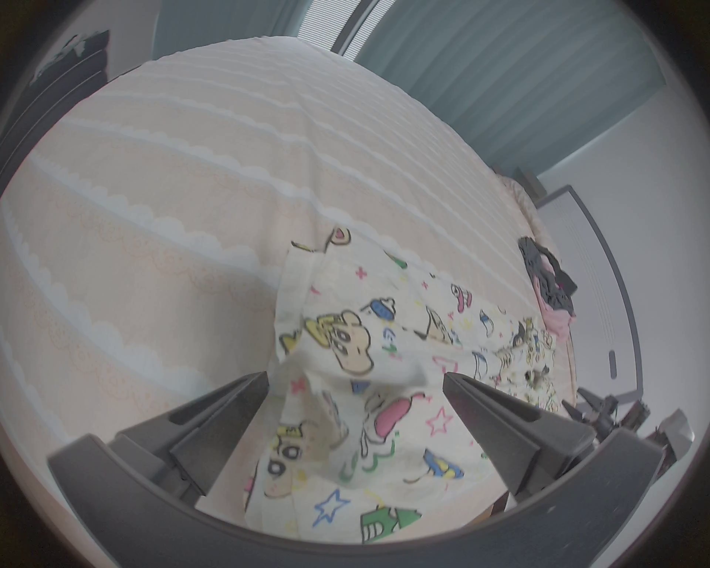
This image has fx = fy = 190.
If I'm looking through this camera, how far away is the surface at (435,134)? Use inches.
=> 20.6 in.
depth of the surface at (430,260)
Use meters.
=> 0.207 m.
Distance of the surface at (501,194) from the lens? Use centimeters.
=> 74.3 cm.
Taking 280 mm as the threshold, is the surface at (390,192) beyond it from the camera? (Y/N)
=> N.
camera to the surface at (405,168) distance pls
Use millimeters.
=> 269 mm.
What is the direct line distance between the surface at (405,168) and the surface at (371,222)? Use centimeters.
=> 16.5 cm.
